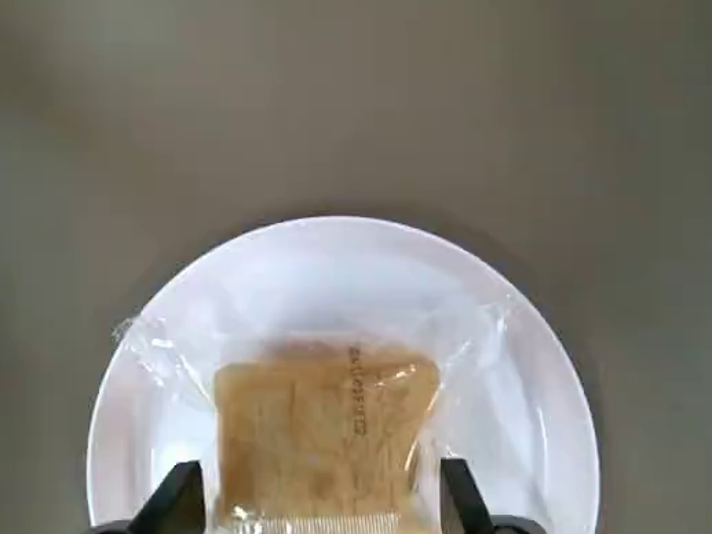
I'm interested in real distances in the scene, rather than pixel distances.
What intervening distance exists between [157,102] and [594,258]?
0.186m

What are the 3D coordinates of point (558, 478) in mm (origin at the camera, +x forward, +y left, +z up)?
(185, -71, -75)

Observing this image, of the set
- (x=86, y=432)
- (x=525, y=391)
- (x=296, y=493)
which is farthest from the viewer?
(x=86, y=432)

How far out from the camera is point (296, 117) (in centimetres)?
21.7

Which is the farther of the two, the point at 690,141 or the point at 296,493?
the point at 690,141

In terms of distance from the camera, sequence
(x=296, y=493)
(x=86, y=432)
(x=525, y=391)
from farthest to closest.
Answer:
(x=86, y=432)
(x=525, y=391)
(x=296, y=493)

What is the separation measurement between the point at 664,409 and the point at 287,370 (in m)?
0.142

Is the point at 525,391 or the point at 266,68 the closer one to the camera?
the point at 525,391

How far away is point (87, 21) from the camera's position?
0.746 ft

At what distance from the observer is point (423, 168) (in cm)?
21.2

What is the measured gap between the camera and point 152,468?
0.204 meters

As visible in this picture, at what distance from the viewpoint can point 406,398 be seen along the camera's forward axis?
0.171m

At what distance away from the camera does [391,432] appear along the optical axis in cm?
16.8

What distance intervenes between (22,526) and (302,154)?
188 millimetres

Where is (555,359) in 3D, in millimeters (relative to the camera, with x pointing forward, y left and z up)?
(183, -69, -32)

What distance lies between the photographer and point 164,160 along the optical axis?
0.720ft

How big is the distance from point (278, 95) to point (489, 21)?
0.089m

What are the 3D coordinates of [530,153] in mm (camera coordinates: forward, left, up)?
(209, -68, 44)

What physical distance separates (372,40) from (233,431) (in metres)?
0.159

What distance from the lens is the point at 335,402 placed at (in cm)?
16.8

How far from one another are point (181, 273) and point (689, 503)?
21.3 cm

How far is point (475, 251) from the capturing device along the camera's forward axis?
0.207m

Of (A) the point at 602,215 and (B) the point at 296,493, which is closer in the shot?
(B) the point at 296,493
